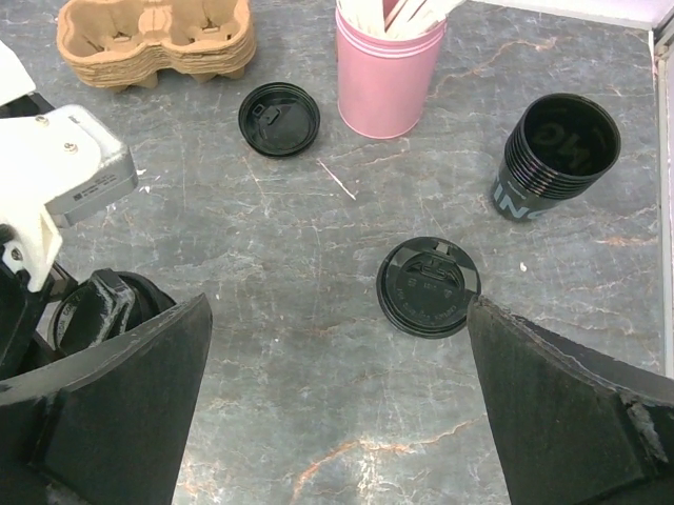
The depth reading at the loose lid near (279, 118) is 54 cm.
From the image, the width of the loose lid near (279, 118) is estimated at 10 cm.
